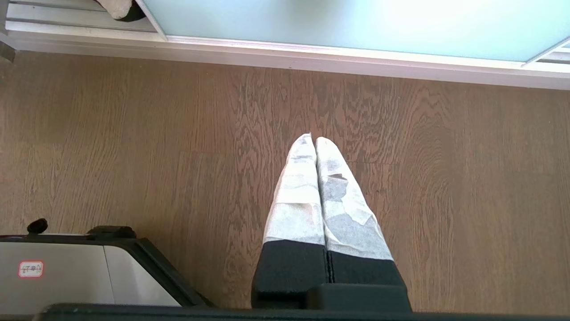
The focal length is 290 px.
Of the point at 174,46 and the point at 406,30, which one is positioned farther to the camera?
the point at 174,46

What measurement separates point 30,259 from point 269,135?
0.47m

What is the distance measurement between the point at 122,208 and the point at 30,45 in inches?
17.65

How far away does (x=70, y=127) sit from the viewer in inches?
26.36

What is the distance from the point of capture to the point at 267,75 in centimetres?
70.9

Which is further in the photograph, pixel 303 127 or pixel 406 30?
pixel 303 127

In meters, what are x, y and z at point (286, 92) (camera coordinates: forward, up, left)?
(0.705, 0.169, -0.001)

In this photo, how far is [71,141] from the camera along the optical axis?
665 mm

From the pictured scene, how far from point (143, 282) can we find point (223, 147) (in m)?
0.35

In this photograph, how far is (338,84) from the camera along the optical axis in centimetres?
71.3

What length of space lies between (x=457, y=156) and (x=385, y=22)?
378mm

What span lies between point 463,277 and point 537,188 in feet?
0.97

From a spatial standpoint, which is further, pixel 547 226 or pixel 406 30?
pixel 547 226

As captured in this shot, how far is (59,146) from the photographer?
2.171ft

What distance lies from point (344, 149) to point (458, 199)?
301 millimetres

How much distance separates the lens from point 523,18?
508mm

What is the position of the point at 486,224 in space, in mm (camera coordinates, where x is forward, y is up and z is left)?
(683, -151, -483)

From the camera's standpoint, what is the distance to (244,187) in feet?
2.18

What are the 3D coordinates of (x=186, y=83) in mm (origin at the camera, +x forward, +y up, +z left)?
(698, 191, 244)

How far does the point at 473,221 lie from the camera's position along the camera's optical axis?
68.2cm

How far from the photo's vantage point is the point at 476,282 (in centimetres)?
66.4
